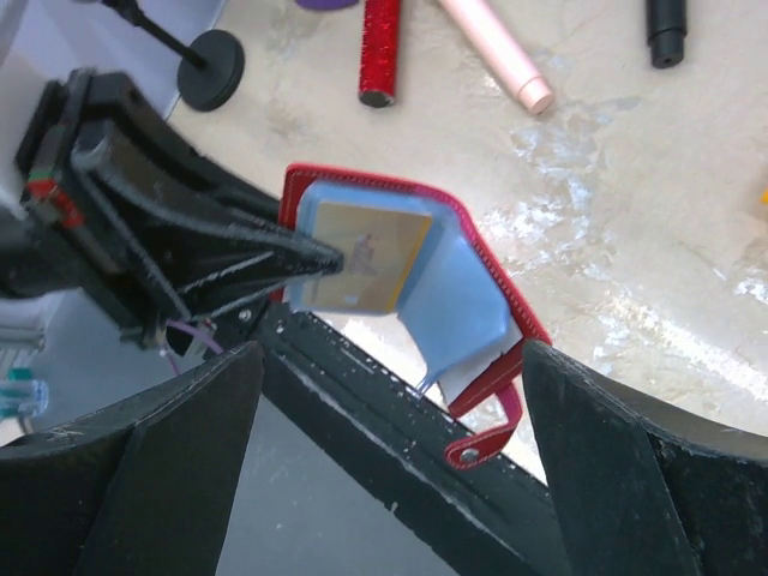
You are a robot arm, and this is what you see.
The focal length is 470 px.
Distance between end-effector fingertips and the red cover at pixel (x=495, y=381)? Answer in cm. Roughly 9.0 cm.
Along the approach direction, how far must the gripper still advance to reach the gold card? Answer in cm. Roughly 8.5 cm.
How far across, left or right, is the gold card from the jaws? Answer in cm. Left 0.5 cm.
